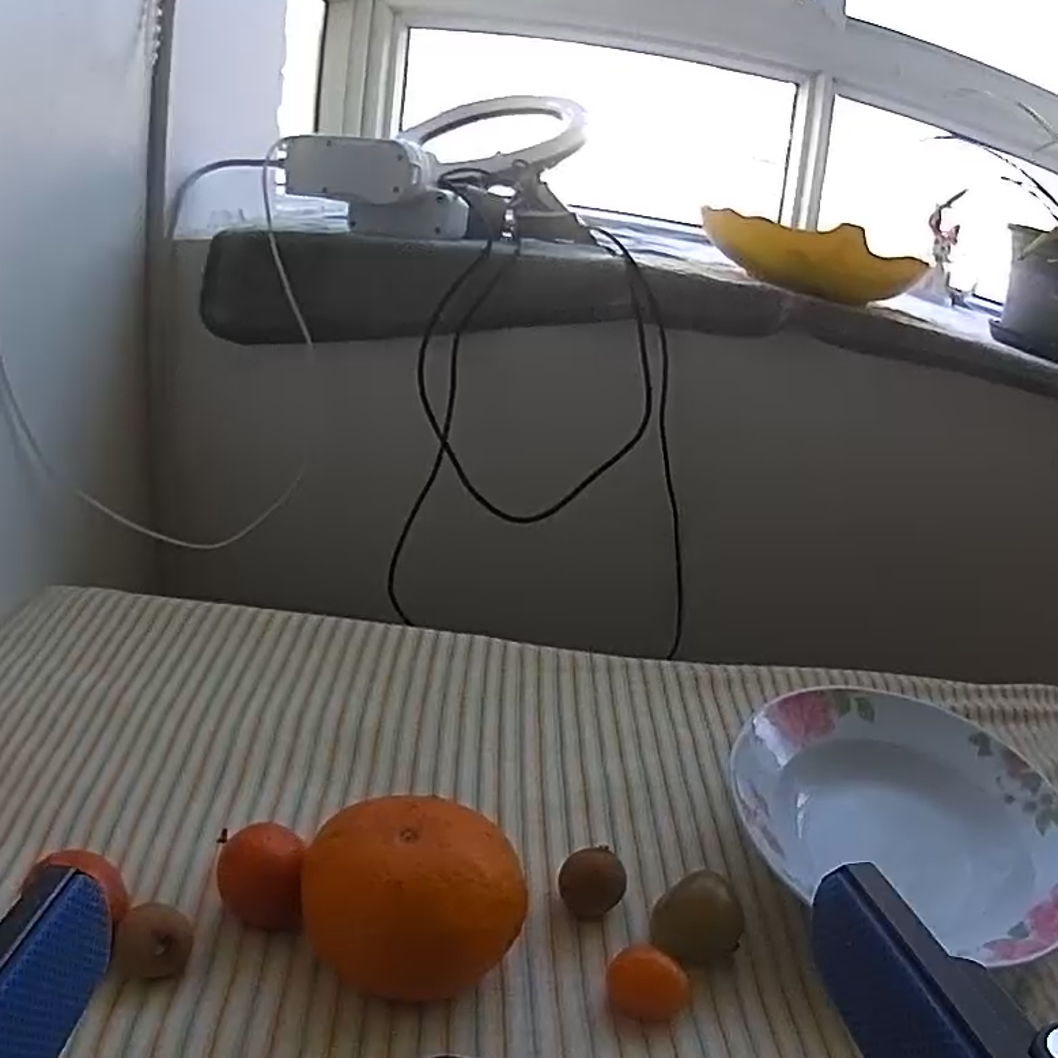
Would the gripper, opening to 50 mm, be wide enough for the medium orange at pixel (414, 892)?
No
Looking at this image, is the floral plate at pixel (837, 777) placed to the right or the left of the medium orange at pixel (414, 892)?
Right
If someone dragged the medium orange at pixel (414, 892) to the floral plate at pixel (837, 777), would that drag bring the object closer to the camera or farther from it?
Farther
